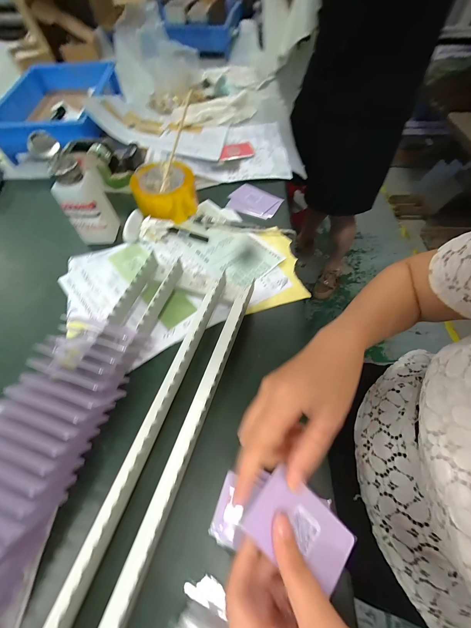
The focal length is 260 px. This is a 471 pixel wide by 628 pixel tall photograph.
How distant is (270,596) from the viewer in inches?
6.63

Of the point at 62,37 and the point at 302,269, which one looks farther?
the point at 302,269

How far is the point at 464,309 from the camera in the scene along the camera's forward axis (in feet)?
0.831

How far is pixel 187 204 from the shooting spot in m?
0.465

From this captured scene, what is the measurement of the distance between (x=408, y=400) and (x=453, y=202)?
56.54 inches

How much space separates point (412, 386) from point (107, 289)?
0.478 m

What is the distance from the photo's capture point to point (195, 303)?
14.85 inches

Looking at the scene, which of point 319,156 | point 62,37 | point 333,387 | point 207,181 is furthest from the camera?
point 319,156

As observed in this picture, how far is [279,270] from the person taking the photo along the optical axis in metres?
0.402

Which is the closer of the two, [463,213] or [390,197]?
[463,213]

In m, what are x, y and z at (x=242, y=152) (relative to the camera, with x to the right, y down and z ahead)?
(0.015, -0.345, 0.547)

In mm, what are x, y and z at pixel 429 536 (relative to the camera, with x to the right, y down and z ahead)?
(216, 248, 285)

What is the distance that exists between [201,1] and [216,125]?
1.948 ft

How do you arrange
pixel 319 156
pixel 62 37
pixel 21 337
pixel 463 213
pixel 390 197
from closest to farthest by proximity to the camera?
pixel 21 337 → pixel 62 37 → pixel 319 156 → pixel 463 213 → pixel 390 197

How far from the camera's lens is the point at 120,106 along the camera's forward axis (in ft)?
1.966

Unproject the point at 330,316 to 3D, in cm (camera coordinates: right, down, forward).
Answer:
(44.1, 1.3, 118.7)

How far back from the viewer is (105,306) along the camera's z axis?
376mm

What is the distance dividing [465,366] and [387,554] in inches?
10.67

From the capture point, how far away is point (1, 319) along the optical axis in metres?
0.380

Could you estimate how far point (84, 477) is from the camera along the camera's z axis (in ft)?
0.905

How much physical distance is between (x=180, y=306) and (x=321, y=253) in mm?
1146

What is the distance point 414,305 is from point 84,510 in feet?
1.438

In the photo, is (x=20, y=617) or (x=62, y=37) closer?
(x=20, y=617)
